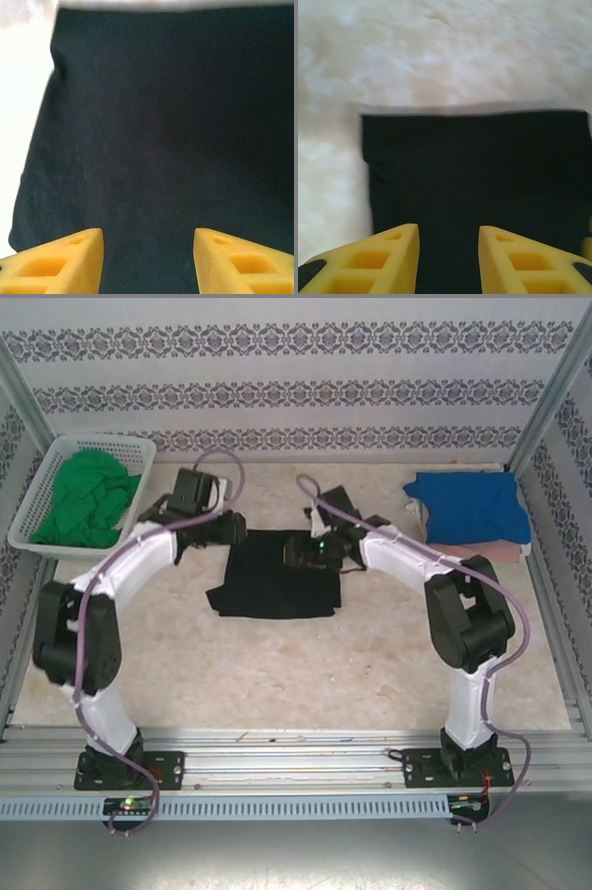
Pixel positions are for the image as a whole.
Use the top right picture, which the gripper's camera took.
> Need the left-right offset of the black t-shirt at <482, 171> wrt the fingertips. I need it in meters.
right by 0.034
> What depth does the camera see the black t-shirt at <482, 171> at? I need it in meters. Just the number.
0.247
